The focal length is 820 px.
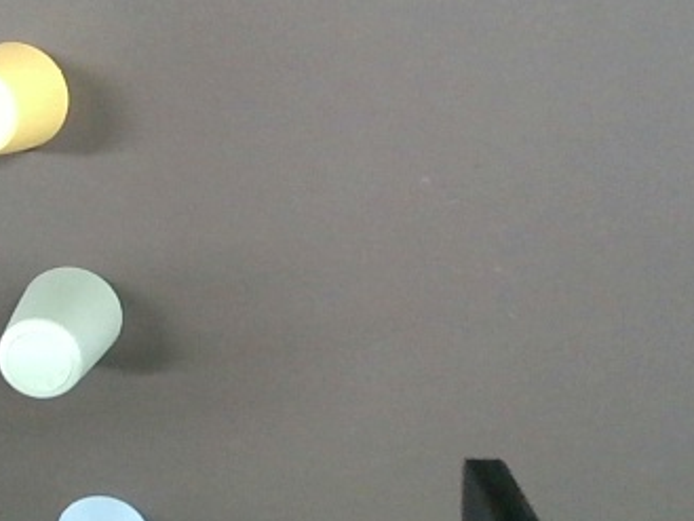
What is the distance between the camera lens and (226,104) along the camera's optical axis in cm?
56.3

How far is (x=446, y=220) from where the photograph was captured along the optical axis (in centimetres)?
60.2

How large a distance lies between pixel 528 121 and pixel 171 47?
25.5cm

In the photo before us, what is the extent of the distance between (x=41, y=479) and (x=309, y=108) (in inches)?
14.35

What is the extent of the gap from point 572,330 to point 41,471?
42.8 centimetres

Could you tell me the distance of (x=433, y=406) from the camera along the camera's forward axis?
0.649 meters

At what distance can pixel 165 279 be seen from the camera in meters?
0.599

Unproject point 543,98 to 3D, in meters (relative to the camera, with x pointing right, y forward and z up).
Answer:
(0.136, 0.580, 0.114)

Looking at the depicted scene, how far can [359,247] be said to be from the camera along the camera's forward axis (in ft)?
1.980

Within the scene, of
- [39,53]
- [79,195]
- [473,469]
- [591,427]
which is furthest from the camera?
[591,427]

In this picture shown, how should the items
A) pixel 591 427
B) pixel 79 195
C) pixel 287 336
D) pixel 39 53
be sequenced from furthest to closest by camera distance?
pixel 591 427
pixel 287 336
pixel 79 195
pixel 39 53

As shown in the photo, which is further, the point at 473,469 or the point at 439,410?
the point at 439,410

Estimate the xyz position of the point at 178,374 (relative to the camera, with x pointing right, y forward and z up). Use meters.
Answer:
(-0.130, 0.624, -0.087)

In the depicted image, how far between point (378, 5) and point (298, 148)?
0.371 feet

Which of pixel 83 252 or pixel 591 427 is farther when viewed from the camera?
pixel 591 427

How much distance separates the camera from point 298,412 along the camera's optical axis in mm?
642

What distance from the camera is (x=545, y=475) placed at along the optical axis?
67.5 cm

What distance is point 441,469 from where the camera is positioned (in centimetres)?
66.7

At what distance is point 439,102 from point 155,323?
0.265 metres

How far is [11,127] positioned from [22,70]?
48 millimetres

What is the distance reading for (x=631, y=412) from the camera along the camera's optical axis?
663mm

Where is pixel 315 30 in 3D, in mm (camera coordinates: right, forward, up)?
(-22, 552, 158)

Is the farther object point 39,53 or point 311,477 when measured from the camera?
point 311,477
